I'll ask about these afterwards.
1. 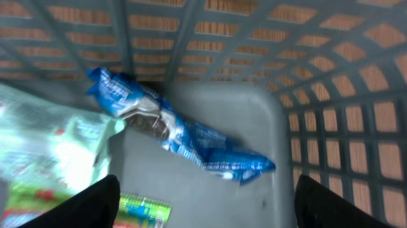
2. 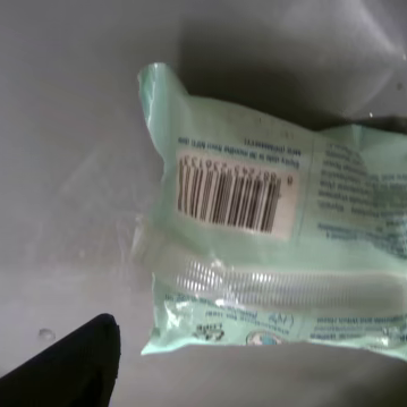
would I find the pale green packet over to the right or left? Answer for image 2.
right
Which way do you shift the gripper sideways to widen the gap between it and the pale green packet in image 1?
right
